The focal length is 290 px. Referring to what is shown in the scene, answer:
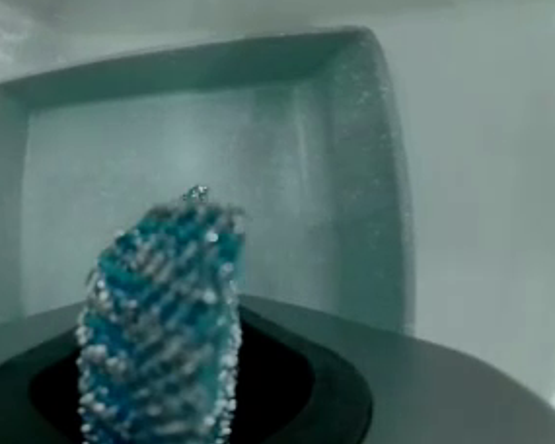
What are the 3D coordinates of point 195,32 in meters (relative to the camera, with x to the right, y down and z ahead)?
(-0.041, -0.105, 0.137)

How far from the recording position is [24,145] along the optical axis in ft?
0.408

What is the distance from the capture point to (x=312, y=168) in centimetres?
14.1

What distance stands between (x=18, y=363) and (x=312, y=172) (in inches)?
5.14

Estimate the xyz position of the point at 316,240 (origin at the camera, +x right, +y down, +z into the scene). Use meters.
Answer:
(0.018, 0.009, 0.144)

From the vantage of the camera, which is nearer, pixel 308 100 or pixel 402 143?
pixel 402 143

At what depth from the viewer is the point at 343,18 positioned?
0.116m

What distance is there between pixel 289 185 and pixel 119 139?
90 millimetres

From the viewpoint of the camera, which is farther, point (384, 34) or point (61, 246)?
point (61, 246)

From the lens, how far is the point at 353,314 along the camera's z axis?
0.137m

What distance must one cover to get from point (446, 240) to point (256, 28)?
0.130 m

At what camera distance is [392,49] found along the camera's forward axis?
10.8 centimetres

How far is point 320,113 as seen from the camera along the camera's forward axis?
0.447 feet

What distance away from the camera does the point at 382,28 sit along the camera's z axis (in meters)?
0.109

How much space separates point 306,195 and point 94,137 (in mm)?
115

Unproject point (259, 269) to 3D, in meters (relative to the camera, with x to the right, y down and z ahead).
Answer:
(-0.008, 0.023, 0.143)

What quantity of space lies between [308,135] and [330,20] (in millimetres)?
55

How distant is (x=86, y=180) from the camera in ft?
0.435

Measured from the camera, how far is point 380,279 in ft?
0.403

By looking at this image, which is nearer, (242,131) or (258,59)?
(258,59)
